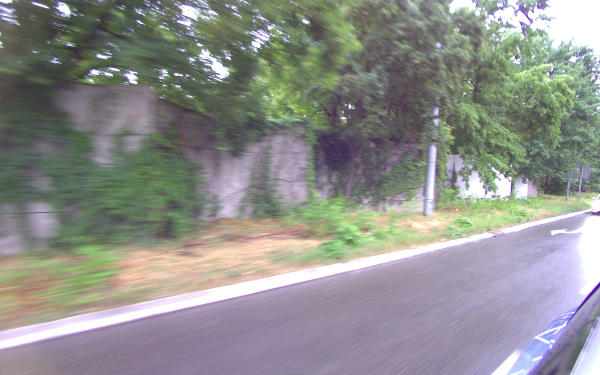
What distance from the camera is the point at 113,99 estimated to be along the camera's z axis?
632 cm

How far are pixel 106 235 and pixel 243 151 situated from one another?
170 inches

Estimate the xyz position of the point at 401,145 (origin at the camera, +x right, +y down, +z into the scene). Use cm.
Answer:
(439, -154, 1298)

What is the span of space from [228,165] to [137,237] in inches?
147

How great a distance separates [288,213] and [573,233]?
952cm

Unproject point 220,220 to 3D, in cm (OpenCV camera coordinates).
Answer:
(-214, 99, 882)

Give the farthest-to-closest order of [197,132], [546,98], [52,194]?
1. [546,98]
2. [197,132]
3. [52,194]

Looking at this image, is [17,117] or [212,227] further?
[212,227]

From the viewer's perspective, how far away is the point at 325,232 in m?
7.74

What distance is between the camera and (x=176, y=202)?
266 inches

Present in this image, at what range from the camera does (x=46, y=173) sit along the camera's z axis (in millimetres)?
6000

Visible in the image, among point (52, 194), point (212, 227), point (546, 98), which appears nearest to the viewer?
point (52, 194)

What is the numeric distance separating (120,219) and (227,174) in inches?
138

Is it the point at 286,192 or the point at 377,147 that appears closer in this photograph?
the point at 286,192

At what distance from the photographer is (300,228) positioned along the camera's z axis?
25.0 ft

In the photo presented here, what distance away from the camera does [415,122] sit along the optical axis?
38.3 feet

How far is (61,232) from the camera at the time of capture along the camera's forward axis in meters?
5.66

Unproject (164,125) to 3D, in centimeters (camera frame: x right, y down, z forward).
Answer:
(-305, -131, 720)

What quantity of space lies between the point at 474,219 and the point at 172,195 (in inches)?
413

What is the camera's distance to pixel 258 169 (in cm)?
969

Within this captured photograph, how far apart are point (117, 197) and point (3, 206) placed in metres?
2.01

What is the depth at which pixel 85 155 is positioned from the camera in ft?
20.1

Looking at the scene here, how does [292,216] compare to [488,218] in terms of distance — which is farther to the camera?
[488,218]
